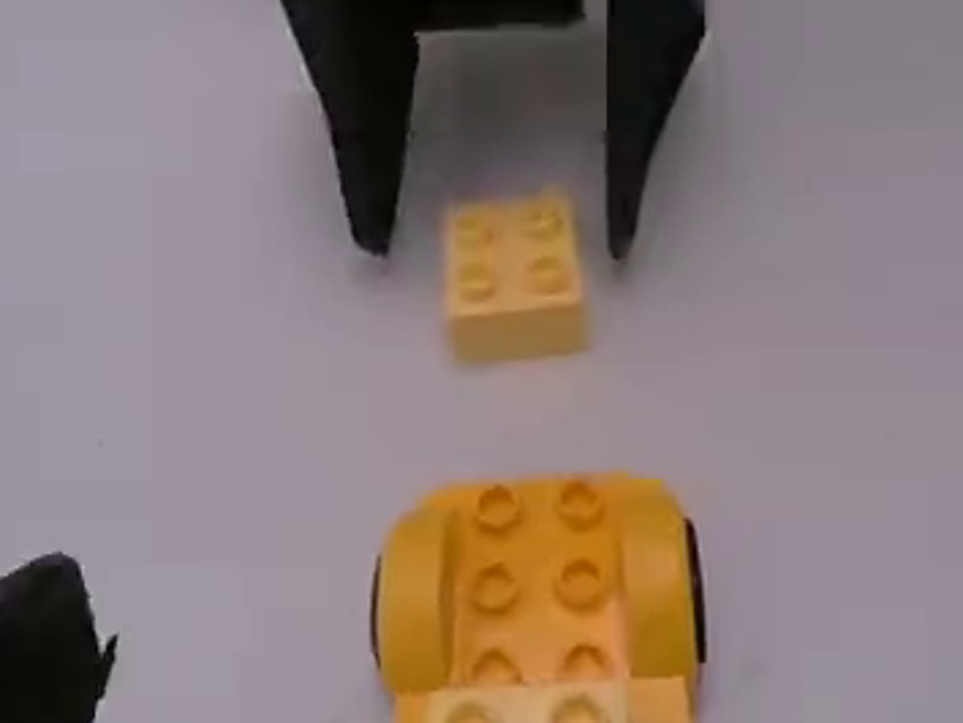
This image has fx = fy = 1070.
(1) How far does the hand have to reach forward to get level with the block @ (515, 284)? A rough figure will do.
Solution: 15 cm
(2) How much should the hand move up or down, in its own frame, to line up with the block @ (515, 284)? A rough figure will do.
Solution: down: 5 cm
